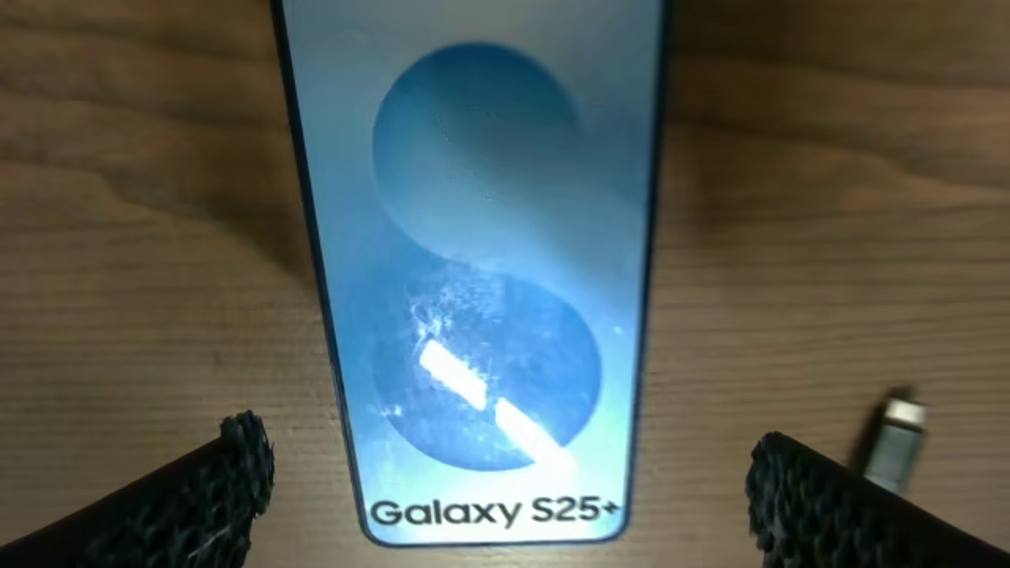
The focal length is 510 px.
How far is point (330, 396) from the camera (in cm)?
13.5
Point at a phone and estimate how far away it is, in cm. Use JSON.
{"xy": [497, 489], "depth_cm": 13.6}
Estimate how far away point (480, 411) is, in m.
0.126
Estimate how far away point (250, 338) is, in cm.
12.8
